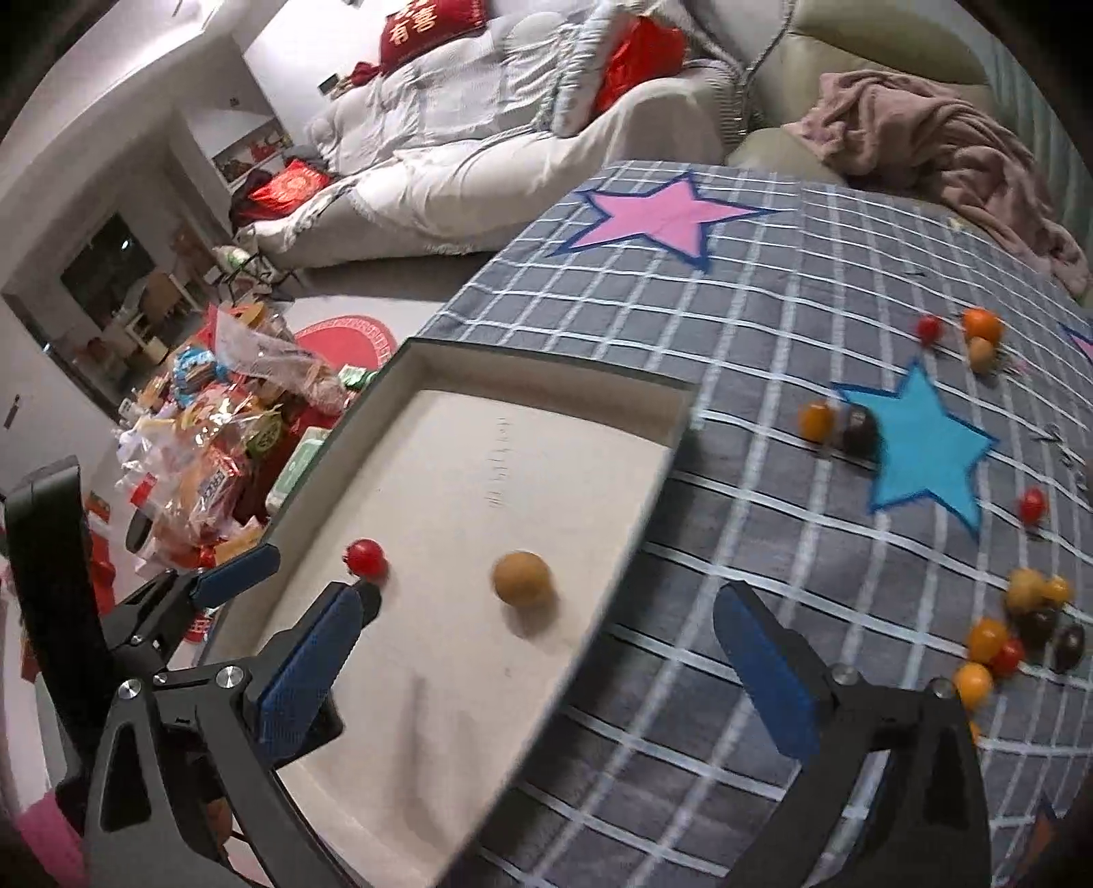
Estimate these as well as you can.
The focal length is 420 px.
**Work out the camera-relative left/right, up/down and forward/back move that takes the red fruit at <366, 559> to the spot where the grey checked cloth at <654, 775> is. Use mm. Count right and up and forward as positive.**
142, -79, -75

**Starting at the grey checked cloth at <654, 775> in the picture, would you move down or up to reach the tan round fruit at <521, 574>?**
up

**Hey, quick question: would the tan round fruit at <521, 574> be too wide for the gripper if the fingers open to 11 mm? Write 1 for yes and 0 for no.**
1

